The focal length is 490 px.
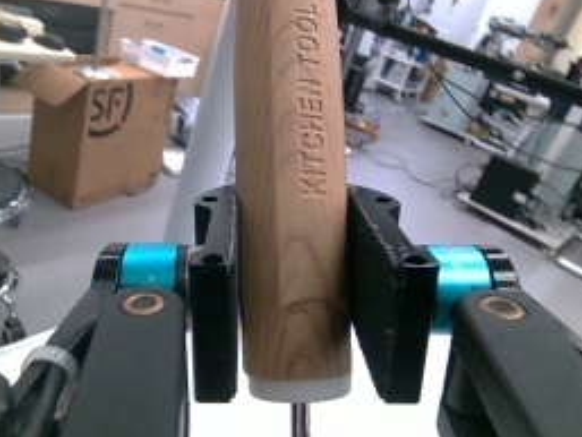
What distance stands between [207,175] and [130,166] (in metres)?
2.041

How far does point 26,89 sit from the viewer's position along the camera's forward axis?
169.1cm

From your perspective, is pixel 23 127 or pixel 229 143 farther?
pixel 23 127

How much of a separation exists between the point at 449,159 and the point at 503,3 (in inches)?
73.07

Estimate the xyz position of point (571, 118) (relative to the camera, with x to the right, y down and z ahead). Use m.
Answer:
(1.922, -0.690, 3.546)

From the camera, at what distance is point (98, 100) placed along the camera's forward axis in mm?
1761

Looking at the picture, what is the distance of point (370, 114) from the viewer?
5.163 metres

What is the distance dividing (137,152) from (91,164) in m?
0.266

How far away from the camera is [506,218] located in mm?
3395

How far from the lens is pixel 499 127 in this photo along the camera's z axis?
5.520 meters

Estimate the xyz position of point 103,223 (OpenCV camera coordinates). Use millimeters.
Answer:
(-756, 18, 1912)

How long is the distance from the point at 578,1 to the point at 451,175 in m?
2.435

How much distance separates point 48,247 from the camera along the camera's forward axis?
1653mm

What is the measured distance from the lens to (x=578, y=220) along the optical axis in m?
3.871

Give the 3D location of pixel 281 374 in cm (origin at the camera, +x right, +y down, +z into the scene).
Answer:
(-0.2, 2.7, 8.6)

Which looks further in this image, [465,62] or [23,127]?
[23,127]

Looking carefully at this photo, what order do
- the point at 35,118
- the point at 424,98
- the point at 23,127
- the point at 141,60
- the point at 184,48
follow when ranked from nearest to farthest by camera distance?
the point at 35,118 < the point at 141,60 < the point at 23,127 < the point at 184,48 < the point at 424,98

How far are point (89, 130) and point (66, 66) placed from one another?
246 mm

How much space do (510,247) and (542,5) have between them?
329.2 centimetres

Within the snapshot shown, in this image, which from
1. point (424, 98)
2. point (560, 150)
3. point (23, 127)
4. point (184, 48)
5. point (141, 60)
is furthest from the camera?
point (424, 98)

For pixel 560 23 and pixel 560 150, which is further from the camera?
pixel 560 23

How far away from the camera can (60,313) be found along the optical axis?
4.649 feet

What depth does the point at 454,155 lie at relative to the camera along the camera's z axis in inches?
194.18
